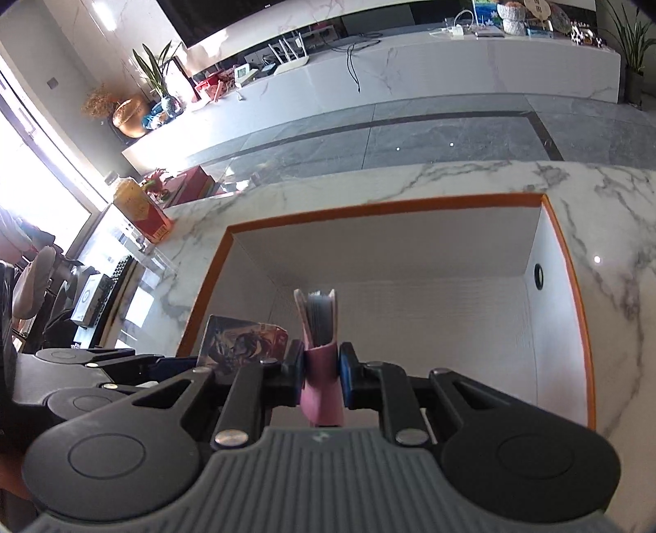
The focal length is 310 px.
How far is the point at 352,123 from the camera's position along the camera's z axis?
4.511 feet

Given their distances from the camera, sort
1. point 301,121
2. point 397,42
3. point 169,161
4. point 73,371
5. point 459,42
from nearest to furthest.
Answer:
point 73,371 < point 459,42 < point 397,42 < point 301,121 < point 169,161

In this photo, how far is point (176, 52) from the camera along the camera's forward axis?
144.8 centimetres

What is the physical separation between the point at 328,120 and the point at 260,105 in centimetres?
42.8

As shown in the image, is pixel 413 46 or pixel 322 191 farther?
pixel 413 46

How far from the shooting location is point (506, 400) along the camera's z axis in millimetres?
67

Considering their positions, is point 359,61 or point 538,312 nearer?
point 538,312

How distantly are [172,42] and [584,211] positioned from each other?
7.221 ft

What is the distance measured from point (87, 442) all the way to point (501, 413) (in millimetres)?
95

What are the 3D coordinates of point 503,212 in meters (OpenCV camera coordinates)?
(0.144, -0.052, 0.213)

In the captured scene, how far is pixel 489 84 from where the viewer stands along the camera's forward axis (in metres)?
1.139

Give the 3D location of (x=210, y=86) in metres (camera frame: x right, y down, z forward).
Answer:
(-0.713, -1.193, 1.560)

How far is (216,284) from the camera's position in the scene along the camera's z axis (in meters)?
0.276

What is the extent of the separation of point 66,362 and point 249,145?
1.734 m

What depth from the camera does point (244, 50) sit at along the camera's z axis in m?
1.464

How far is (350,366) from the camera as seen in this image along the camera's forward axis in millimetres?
100

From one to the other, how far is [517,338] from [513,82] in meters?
1.520

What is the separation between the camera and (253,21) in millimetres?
1274

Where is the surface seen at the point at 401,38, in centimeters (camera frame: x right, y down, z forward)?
(39.3, -122.0, 118.8)

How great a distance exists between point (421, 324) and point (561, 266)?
5.77 inches

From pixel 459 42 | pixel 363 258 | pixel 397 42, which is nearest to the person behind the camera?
pixel 363 258

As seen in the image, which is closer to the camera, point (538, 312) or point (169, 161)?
point (538, 312)

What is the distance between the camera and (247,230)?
0.954 feet
